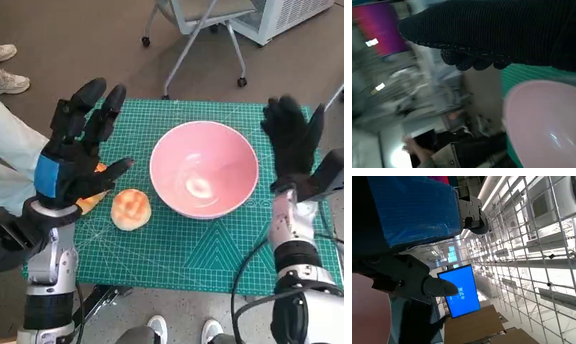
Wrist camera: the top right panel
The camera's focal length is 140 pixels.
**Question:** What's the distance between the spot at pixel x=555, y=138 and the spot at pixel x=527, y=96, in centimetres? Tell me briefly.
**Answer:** Straight line: 8.4cm.

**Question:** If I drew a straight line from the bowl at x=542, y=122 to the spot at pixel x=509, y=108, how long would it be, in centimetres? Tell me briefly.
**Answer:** Straight line: 5.8cm.

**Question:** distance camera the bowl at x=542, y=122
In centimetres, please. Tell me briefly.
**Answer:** About 24.0cm from the camera.

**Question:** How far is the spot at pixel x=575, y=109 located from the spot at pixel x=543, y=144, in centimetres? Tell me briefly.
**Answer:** Looks like 8.7cm.

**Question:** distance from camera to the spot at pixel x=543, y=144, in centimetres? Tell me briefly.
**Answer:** Looks like 24.2cm.

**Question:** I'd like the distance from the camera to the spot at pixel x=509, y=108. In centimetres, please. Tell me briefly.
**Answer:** Close to 25.6cm.

